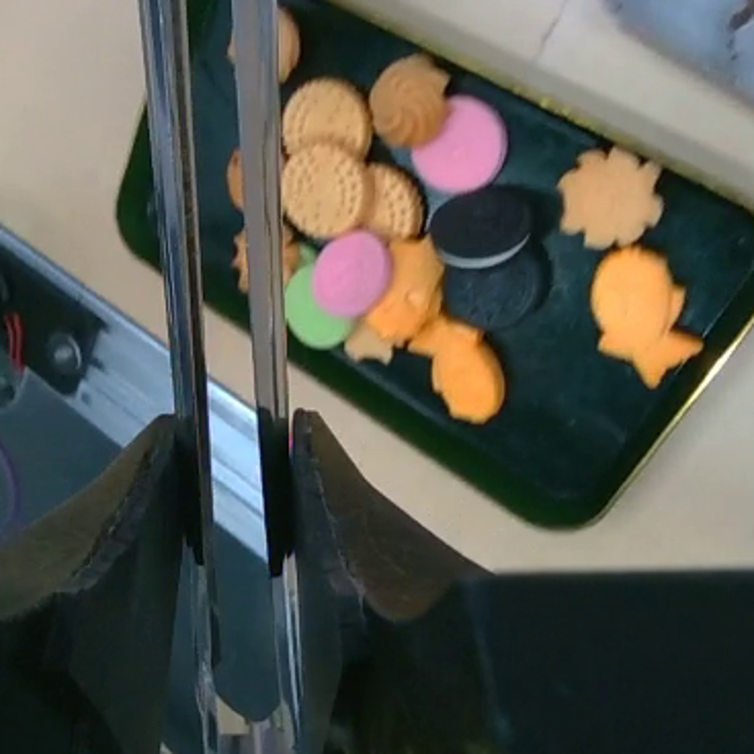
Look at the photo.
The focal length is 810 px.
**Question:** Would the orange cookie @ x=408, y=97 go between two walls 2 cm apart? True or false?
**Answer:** False

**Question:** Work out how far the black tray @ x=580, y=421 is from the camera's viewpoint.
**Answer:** 39.1 cm

